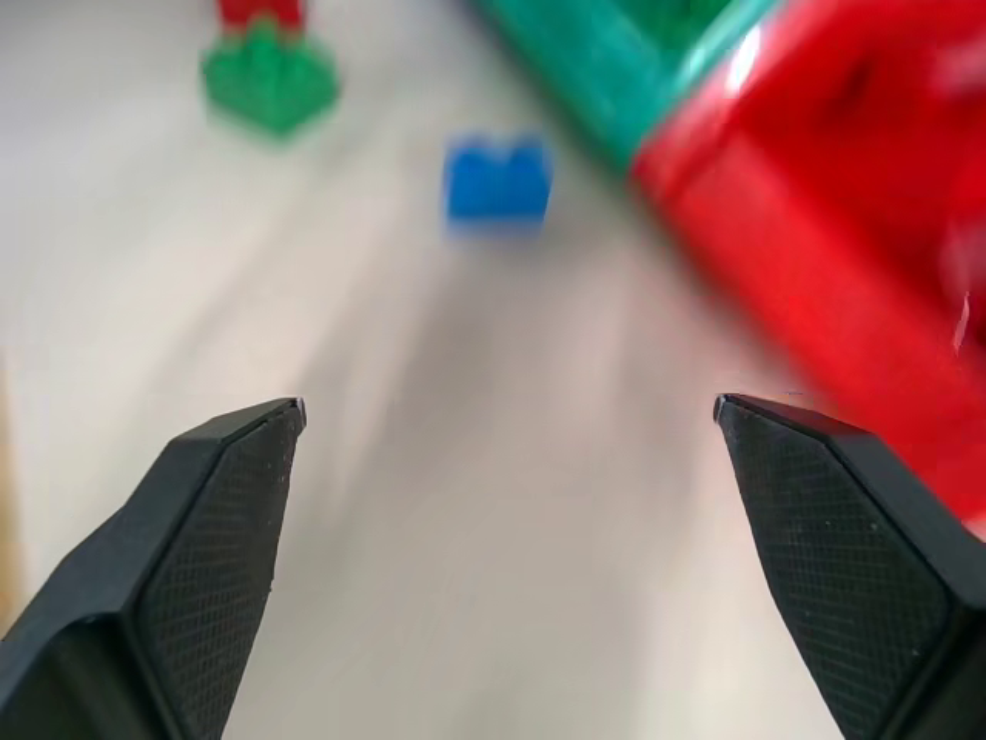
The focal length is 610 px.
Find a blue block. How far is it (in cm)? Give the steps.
Location: (499, 179)
Opposite edges: (442, 180), (550, 180)
Span in pixels = 550 − 442 = 108 px
True span ≈ 3.5 cm
Distance from the camera = focal length × true span / span in pixels = 610 × 3.5 / 108 = 19.8 cm
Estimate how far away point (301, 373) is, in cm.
17.4
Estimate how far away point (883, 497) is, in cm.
6.6
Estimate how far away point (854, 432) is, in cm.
7.7
